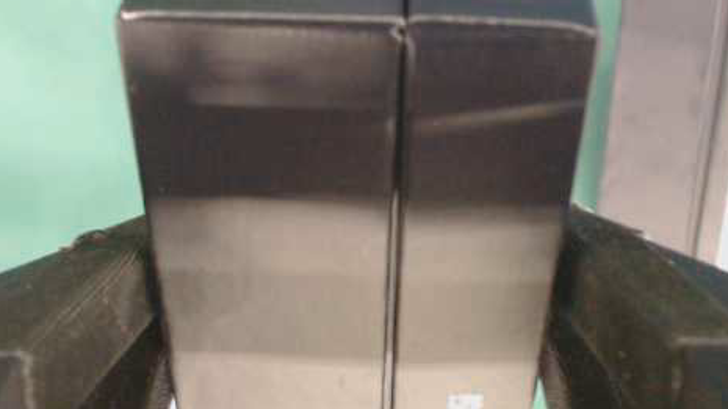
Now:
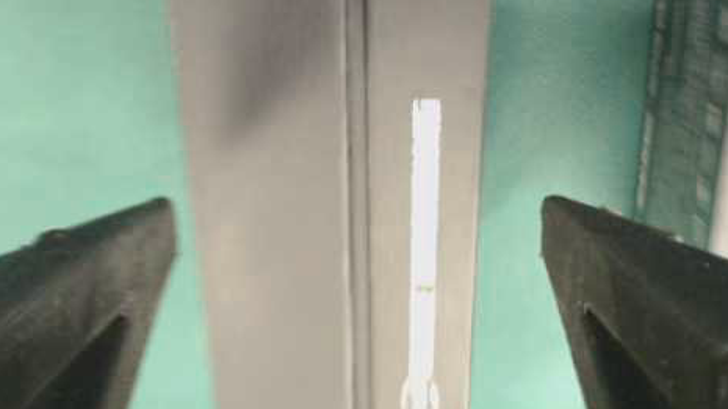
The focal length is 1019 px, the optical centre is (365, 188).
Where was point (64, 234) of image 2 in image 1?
on the gripper
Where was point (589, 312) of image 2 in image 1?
on the gripper
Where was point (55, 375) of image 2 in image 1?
on the gripper
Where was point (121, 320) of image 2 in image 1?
on the gripper
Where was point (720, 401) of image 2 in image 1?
on the gripper
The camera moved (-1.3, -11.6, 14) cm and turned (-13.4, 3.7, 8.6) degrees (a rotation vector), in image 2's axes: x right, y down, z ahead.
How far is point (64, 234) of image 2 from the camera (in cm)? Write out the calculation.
Same point in image 1: it moves with the camera, so can't triangulate
Depth ≈ 13.4 cm
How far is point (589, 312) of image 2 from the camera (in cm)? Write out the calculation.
Same point in image 1: it moves with the camera, so can't triangulate
Depth ≈ 13.6 cm
